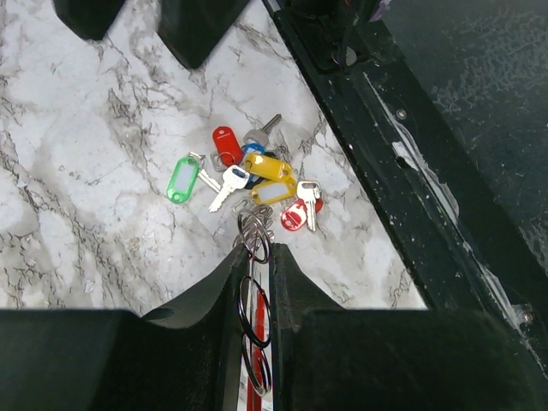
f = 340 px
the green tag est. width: 0.023 m
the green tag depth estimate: 0.330 m
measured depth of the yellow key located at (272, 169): 0.333 m
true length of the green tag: 0.049 m
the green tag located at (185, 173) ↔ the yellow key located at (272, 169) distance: 0.086 m
